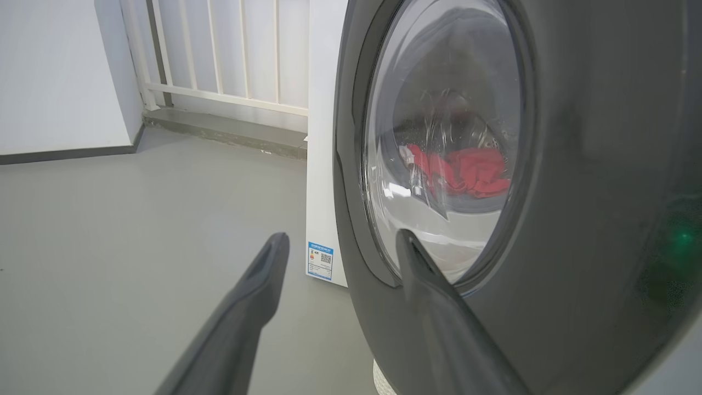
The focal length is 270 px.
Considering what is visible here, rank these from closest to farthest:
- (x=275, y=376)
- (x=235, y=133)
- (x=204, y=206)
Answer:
1. (x=275, y=376)
2. (x=204, y=206)
3. (x=235, y=133)

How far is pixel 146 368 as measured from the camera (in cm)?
46.6

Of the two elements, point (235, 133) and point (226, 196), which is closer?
point (226, 196)

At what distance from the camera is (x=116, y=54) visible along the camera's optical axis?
1.18 meters

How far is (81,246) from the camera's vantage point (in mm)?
721

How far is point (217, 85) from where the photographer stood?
52.17 inches

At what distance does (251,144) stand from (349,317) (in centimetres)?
104.1

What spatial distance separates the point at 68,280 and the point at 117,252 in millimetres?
119

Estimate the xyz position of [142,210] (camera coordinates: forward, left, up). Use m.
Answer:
(0.894, 0.698, -0.068)

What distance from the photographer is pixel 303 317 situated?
59.8 cm

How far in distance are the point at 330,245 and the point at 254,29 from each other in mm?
1050

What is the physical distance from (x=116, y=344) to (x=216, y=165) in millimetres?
844

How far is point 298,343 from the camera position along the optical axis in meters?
0.55

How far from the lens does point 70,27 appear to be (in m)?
1.02

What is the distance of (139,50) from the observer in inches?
51.91

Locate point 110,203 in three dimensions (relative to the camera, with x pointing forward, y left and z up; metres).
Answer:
(0.913, 0.834, -0.045)

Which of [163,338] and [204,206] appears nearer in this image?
[163,338]

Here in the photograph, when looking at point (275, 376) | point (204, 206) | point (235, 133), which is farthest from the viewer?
point (235, 133)

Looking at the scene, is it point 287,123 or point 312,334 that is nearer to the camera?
point 312,334

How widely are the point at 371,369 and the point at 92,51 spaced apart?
157.8 cm

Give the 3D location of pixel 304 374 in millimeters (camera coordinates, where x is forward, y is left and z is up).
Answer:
(491, 84, -341)

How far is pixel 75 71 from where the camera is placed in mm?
1098

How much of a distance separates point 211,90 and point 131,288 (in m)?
1.06
